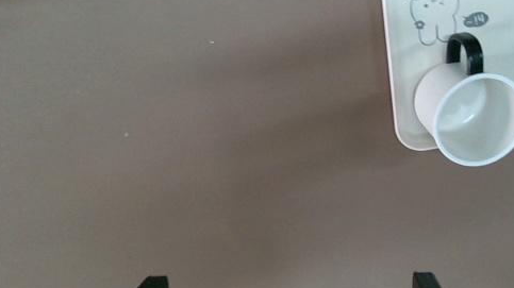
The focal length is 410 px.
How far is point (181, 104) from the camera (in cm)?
45.6
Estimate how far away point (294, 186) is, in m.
0.503
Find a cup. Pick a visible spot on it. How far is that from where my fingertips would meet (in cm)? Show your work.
Where the fingertips would meet: pixel (293, 283), depth ≈ 16.4 cm
Cup: pixel (473, 112), depth ≈ 48.2 cm
Forward = object depth - fingertip depth = 48.2 - 16.4 = 31.8 cm
Right of the fingertips ≈ 19.0 cm
Down from the fingertips ≈ -8.1 cm
Total distance = sqrt(forward^2 + right^2 + down^2) = sqrt(31.8^2 + 19.0^2 + (-8.1)^2) = 37.9 cm
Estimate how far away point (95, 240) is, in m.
0.505
